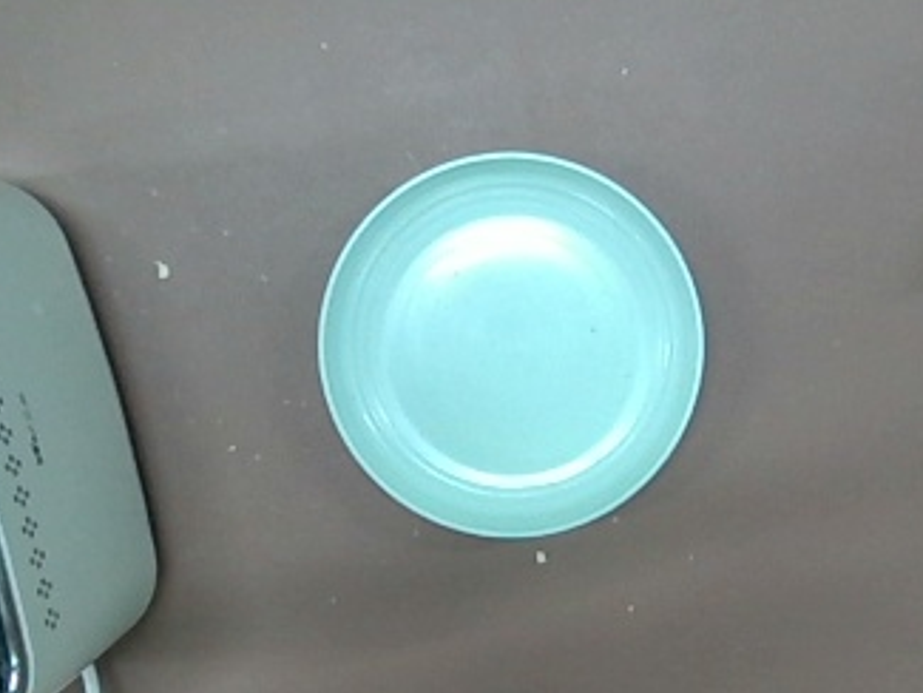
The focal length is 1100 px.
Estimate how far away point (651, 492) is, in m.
0.60
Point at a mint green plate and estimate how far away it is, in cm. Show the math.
Location: (509, 330)
Edge pixels: (319, 345), (702, 345)
Size in pixels = 702 - 319 = 383 px
True size ~ 19.8 cm
Depth = focal length * true size / size in pixels = 1100 * 19.8 / 383 = 56.9 cm
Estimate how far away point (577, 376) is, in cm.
58.6
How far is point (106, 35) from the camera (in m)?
0.56
